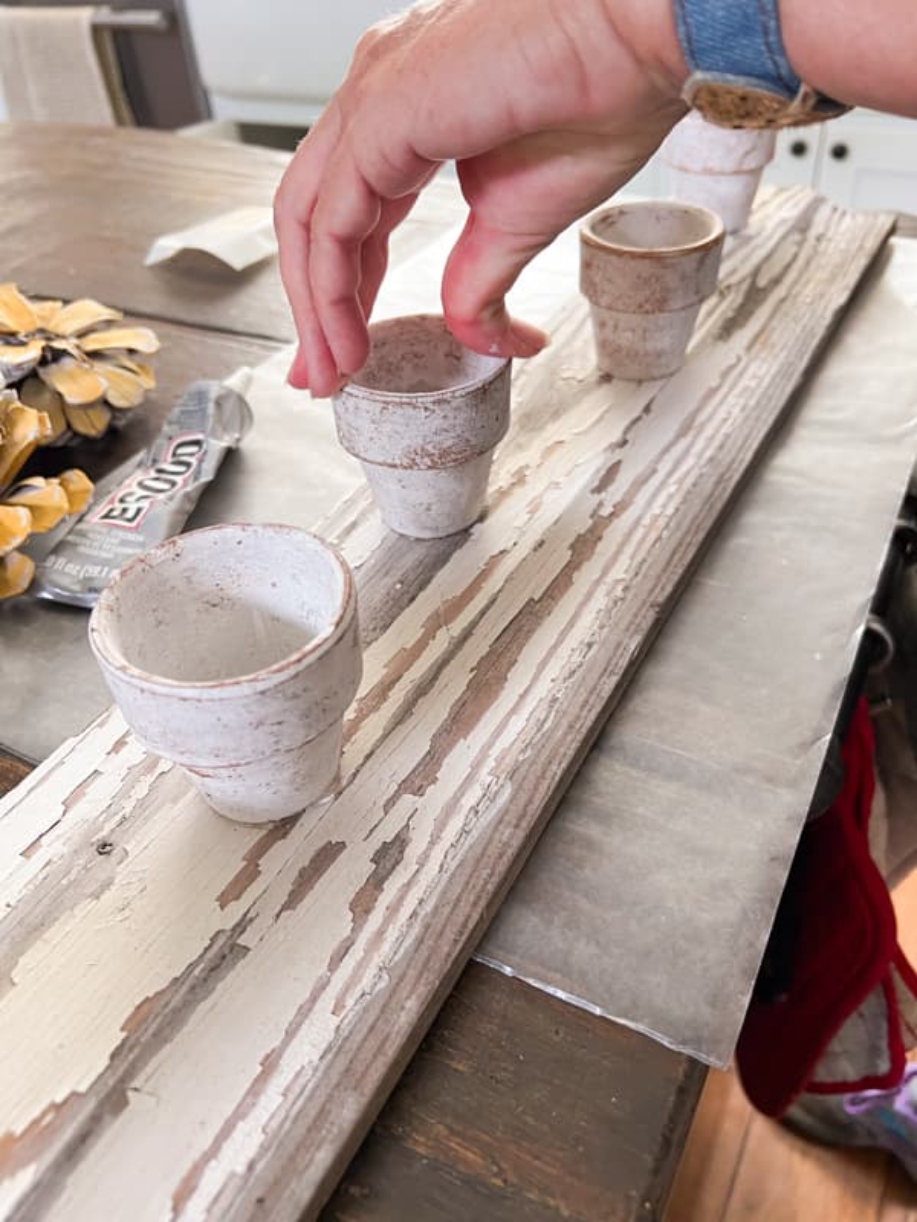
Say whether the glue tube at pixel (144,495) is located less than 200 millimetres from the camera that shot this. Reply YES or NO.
NO
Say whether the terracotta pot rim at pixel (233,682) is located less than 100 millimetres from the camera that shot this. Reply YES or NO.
NO
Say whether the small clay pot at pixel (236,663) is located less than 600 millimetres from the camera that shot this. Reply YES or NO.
YES
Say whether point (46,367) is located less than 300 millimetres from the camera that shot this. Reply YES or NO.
NO
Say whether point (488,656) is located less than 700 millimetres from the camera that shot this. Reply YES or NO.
YES
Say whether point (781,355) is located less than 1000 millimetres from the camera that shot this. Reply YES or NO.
YES
